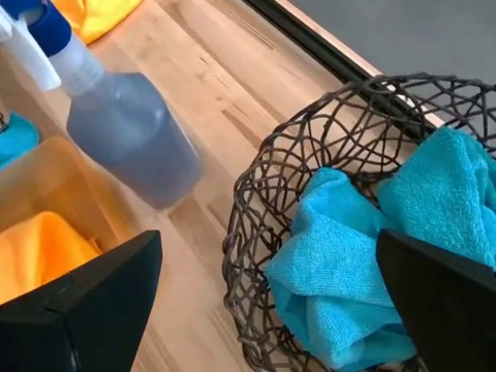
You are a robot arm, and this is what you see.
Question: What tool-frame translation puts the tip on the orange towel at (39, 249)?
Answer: left by 9.0in, then down by 5.2in, then forward by 8.4in

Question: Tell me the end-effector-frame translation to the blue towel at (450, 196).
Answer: right by 6.0in, then down by 1.7in, then forward by 5.8in

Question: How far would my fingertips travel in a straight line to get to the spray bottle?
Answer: 8.8in

